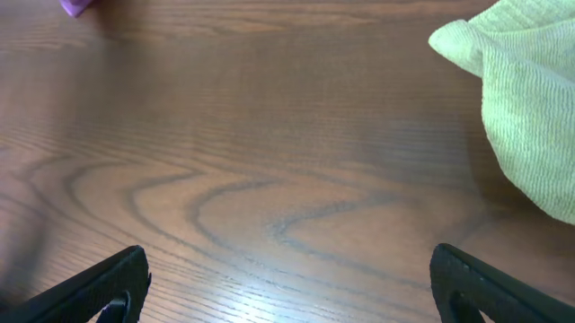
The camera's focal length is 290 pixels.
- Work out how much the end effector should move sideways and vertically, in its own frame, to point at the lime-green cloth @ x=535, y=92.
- Right 6.1 inches and up 1.4 inches.
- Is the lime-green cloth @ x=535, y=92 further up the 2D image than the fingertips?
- Yes.
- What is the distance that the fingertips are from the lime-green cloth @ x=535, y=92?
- 7.6 inches.
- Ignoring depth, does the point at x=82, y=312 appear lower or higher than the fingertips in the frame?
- Lower.
